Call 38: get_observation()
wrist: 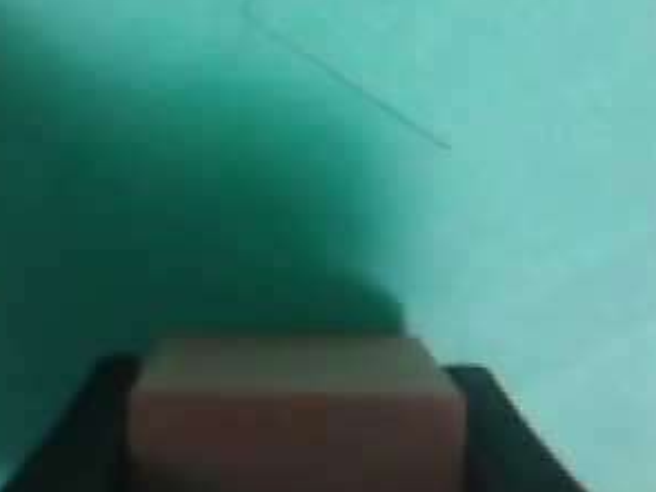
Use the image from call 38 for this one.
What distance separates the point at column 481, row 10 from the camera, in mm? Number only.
122

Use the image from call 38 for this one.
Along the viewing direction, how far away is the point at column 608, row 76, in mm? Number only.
125

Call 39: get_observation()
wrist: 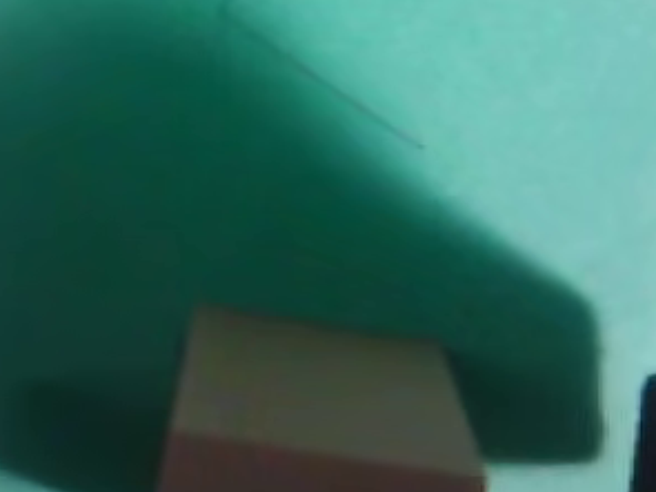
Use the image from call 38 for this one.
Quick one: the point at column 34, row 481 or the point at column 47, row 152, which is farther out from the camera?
point at column 47, row 152

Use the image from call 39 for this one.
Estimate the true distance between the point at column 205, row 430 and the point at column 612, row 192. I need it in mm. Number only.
58

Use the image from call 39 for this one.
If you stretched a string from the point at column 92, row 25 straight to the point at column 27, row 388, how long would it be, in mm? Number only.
45

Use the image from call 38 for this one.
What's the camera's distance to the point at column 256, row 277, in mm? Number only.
132

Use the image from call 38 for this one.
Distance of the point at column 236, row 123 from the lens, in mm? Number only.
126

